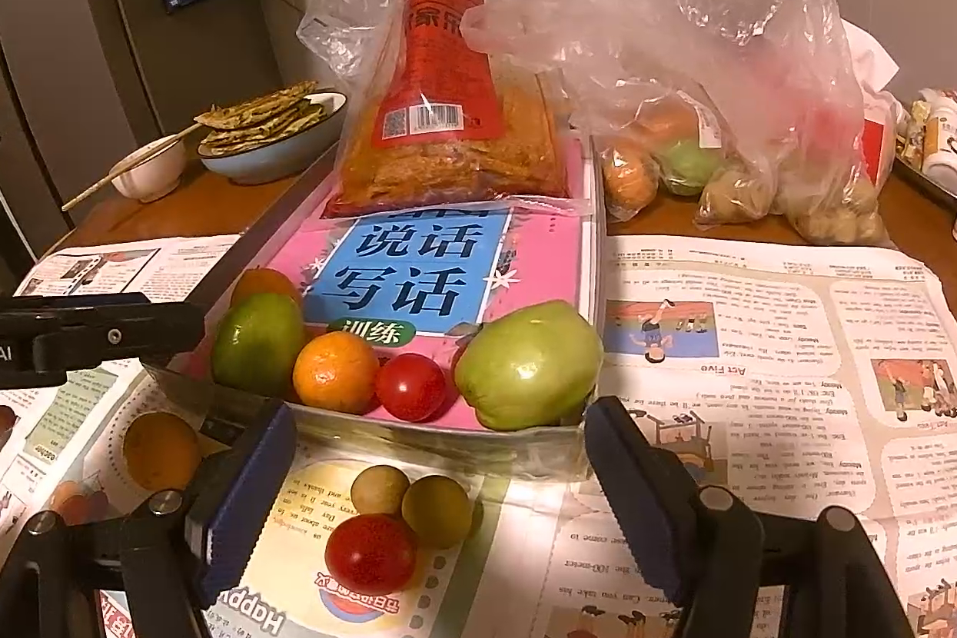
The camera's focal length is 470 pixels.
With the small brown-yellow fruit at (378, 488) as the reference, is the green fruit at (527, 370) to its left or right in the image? right
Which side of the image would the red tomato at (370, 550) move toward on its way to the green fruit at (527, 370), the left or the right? right
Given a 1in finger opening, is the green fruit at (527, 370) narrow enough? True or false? false
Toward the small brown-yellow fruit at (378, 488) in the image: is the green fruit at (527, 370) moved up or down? down
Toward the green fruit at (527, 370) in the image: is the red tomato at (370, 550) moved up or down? up
